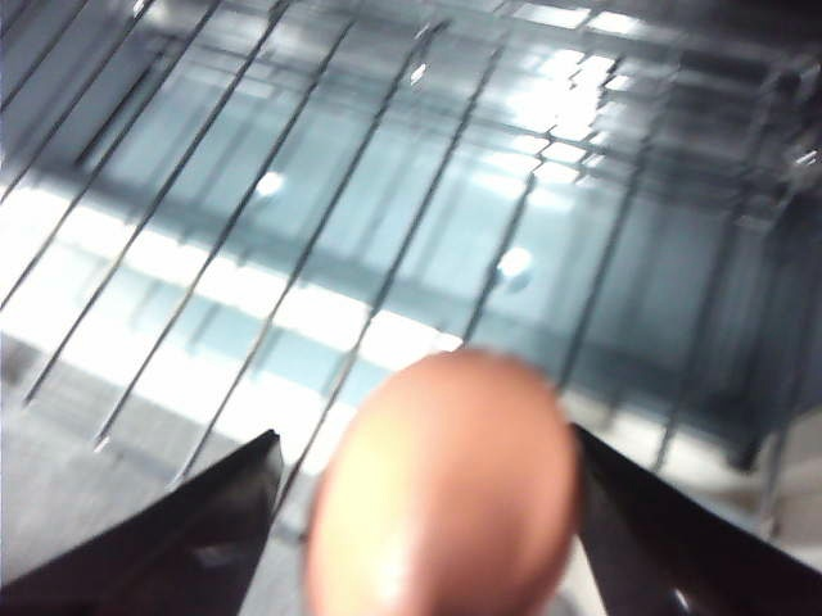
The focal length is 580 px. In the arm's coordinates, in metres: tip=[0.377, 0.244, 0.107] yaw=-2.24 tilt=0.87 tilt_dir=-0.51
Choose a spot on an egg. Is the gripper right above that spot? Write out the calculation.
Egg: pixel (446, 510)
Going straight down, the gripper lands at: (425, 445)
Error right in the picture ≈ 0.009 m
Error up in the picture ≈ -0.018 m
Picture right, in the arm's axes = (cos(yaw), sin(yaw)) = (cos(-2.24), sin(-2.24)) = (-0.620, -0.784)
Picture up, in the arm's axes = (-sin(yaw), cos(yaw)) = (0.784, -0.620)
Move = error right × picture right + error up × picture up = 0.009 × (-0.620, -0.784) + (-0.018) × (0.784, -0.620) = (-0.020, 0.004) m
Goal = tip + move = (0.377, 0.244) + (-0.020, 0.004) = (0.357, 0.248) m
Distance to move = √((-0.020)² + 0.004²) = 0.02040 m
Lined up (within 0.02 m)? 0.02040 ≥ 0.02, so no
